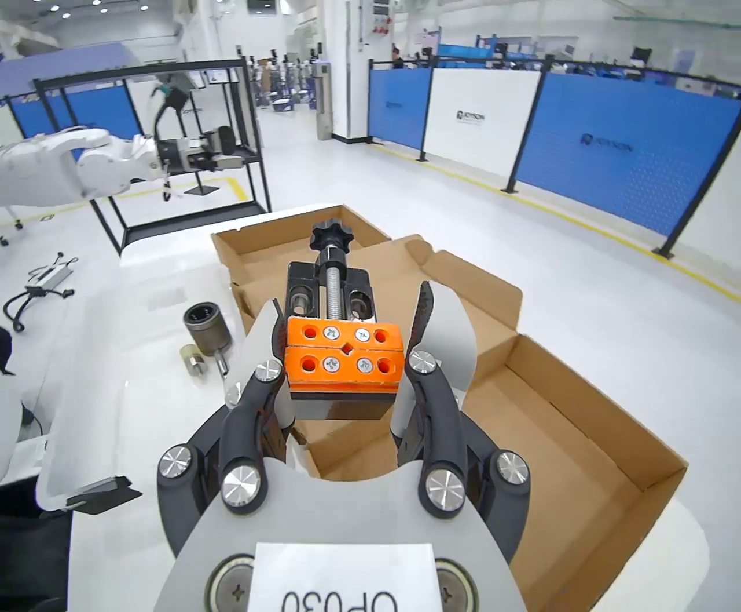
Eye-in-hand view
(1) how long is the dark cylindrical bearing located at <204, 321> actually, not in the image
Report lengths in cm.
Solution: 7.5 cm
